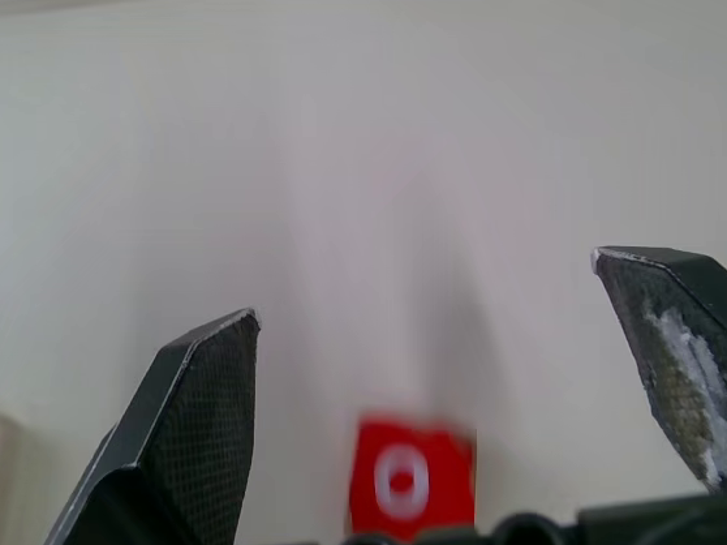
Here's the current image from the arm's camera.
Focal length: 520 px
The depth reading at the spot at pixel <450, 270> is 0.162 m.
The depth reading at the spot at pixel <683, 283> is 0.071 m.
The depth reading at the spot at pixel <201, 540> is 0.067 m.
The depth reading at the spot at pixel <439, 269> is 0.163 m.
